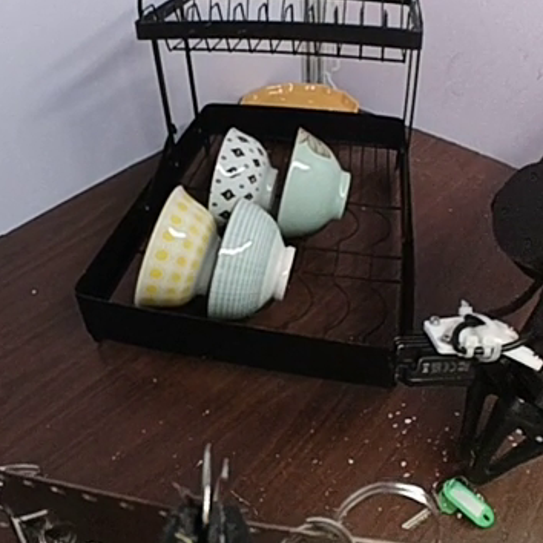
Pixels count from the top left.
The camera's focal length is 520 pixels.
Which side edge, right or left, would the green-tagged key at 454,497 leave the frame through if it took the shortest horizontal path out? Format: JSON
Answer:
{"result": "right"}
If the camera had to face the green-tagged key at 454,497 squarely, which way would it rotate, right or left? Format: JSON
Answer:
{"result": "right"}
